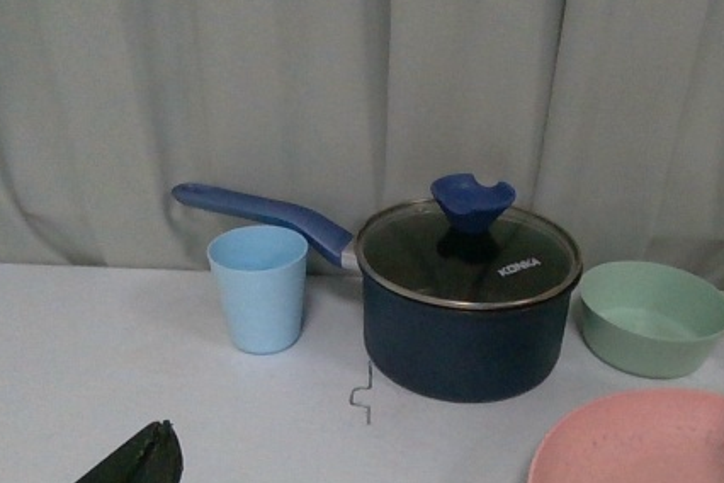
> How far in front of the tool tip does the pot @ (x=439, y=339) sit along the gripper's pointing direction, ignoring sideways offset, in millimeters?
around 314 millimeters
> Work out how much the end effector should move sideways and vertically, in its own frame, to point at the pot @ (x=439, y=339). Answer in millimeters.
right: 33 millimeters / down: 199 millimeters
